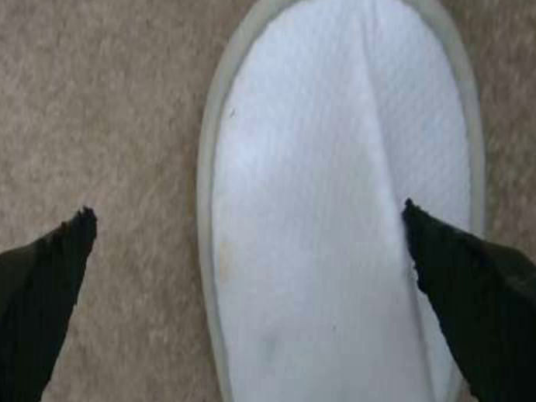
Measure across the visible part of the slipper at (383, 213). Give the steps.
Physical size: about 11.3 cm
Opposite edges: (196, 213), (485, 213)
Size in pixels = 485 - 196 = 289 px
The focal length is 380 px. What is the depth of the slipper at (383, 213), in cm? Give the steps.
Depth = focal length * physical size / size in pixels = 380 * 11.3 / 289 = 14.9 cm
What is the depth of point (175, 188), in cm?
16.8
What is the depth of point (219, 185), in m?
0.15
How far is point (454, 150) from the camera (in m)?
0.14
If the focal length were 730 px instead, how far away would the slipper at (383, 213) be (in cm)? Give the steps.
Depth = focal length * physical size / size in pixels = 730 * 11.3 / 289 = 28.5 cm
